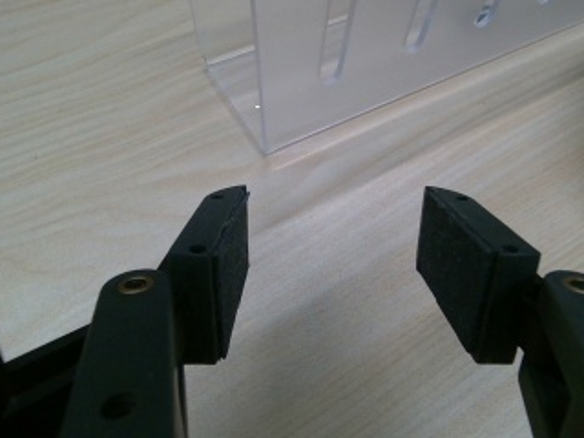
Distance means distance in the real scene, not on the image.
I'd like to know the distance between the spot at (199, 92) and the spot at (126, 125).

roughly 3.6 centimeters

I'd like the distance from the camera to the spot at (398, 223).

roughly 14.9 centimeters

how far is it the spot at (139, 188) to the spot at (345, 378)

roughly 10.4 centimeters

